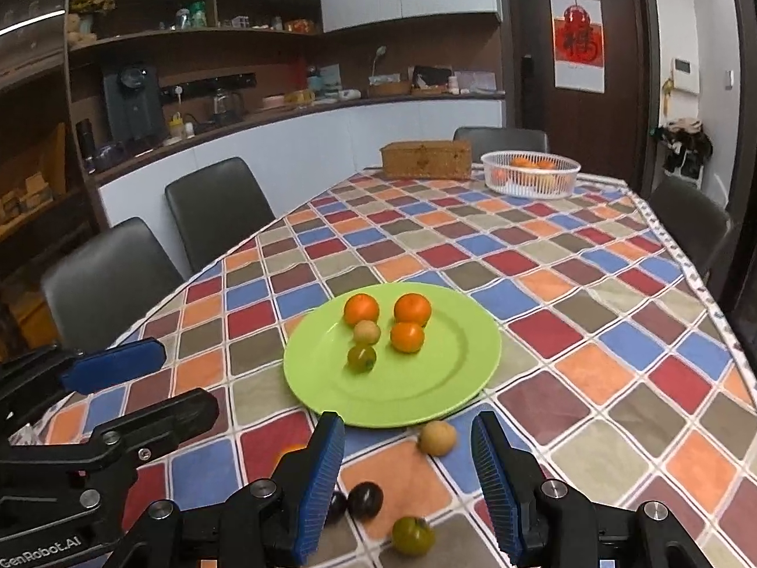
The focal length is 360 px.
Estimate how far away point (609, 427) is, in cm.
26.2
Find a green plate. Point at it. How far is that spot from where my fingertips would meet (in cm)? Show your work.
Where the fingertips would meet: at (410, 422), depth: about 12.9 cm
Green plate: at (407, 389), depth: about 31.4 cm
Ahead = object depth - fingertip depth = 31.4 - 12.9 = 18.5 cm
Right of the fingertips: about -0.2 cm
Down from the fingertips: about 2.2 cm
Total distance = sqrt(ahead^2 + right^2 + down^2) = sqrt(18.5^2 + (-0.2)^2 + 2.2^2) = 18.6 cm
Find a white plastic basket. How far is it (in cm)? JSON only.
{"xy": [507, 179], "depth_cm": 78.3}
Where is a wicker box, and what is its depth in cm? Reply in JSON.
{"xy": [403, 157], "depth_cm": 91.6}
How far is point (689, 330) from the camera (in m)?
0.349
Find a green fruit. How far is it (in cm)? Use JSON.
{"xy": [413, 539], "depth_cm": 19.0}
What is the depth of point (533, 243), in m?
0.555
